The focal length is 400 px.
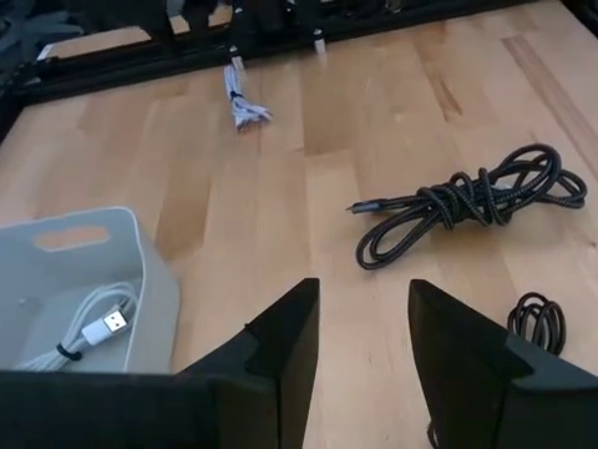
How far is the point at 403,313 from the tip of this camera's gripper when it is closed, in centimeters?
18.8

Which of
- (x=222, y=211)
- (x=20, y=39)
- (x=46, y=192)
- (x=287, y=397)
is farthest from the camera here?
(x=20, y=39)

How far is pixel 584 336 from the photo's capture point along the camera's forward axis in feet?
0.802

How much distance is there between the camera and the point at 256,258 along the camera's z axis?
1.122 ft

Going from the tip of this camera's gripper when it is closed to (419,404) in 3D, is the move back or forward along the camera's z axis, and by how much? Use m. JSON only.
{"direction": "forward", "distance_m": 0.135}

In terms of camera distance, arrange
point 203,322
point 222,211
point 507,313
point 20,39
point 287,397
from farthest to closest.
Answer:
point 20,39
point 222,211
point 203,322
point 507,313
point 287,397

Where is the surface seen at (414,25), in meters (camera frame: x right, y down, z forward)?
(0.154, -0.264, 0.526)

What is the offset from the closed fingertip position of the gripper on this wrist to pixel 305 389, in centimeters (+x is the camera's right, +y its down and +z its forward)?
(-1.6, 1.3, -2.6)

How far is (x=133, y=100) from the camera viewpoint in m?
0.545

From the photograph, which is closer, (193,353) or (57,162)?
(193,353)

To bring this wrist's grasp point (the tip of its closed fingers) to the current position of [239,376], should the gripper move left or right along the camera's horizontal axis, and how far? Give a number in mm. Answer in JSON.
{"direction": "left", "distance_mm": 26}

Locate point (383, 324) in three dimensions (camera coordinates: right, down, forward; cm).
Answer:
(6.0, 7.1, 28.0)

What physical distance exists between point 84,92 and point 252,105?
0.274 m

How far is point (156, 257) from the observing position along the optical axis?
0.299 meters

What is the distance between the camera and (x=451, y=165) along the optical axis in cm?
35.9

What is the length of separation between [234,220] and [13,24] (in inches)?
137.44

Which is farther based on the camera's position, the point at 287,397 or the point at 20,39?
the point at 20,39

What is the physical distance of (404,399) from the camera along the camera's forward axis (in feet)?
0.809

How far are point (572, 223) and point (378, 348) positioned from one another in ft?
0.592

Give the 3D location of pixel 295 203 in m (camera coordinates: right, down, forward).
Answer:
(-0.002, -0.019, 0.371)

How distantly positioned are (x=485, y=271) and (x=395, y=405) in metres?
0.118

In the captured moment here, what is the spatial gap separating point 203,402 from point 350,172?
0.355 m

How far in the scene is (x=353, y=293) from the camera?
0.301m

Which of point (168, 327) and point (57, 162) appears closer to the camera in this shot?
point (168, 327)

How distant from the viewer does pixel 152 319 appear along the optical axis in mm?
275

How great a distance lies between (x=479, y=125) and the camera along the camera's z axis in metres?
0.385

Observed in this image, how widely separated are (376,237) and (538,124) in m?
0.209
